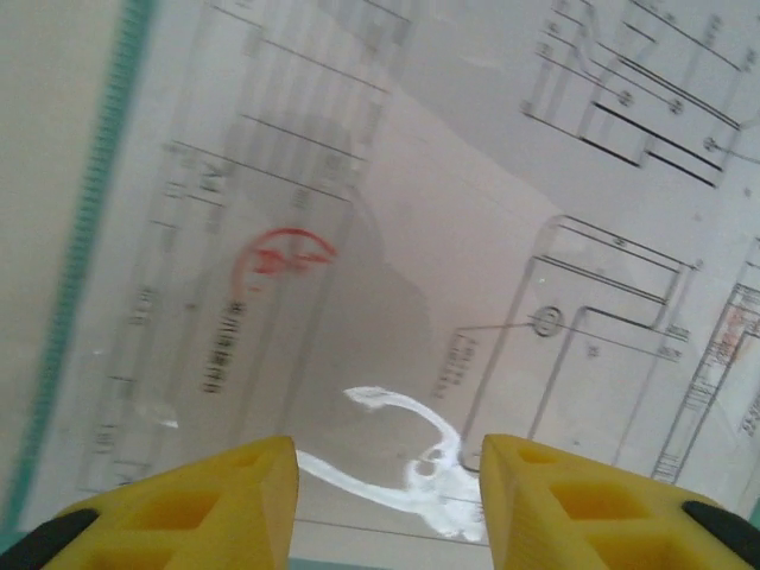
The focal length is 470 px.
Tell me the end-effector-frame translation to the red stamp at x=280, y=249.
The fingertips will meet the red stamp at x=280, y=249 after a gripper-frame move of 2.4 cm to the left, 3.3 cm up and 2.9 cm forward.

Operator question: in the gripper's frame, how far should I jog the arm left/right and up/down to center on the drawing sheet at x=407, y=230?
Go 0.5 cm to the right and 3.5 cm up.

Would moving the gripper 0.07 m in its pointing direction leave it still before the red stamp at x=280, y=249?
no

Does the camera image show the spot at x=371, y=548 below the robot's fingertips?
Yes.

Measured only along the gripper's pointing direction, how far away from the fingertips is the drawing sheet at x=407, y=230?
3.7 cm or so.

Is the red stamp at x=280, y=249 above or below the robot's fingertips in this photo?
The red stamp at x=280, y=249 appears above the robot's fingertips in the photo.

